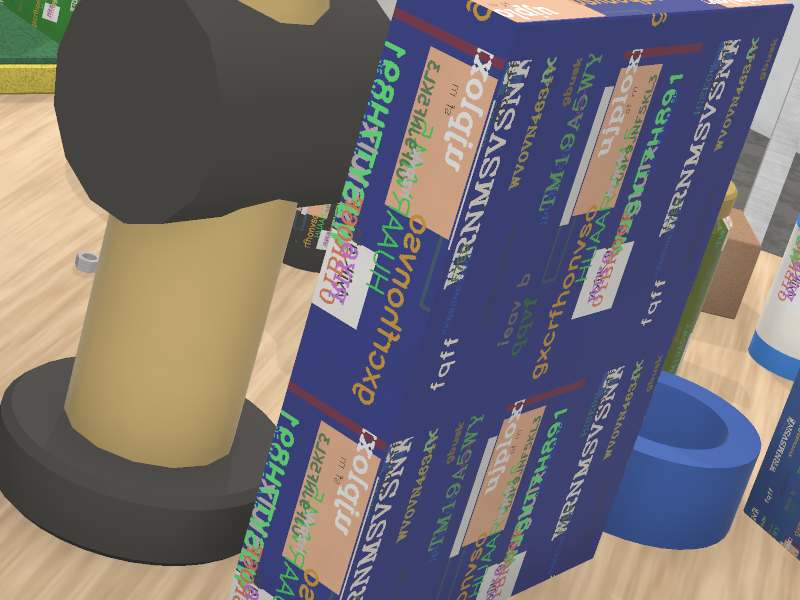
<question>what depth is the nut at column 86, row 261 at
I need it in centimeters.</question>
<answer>Looks like 109.0 cm.</answer>
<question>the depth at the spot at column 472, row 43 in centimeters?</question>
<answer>Estimated at 69.4 cm.</answer>
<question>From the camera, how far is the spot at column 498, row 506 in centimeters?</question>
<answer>Looks like 84.4 cm.</answer>
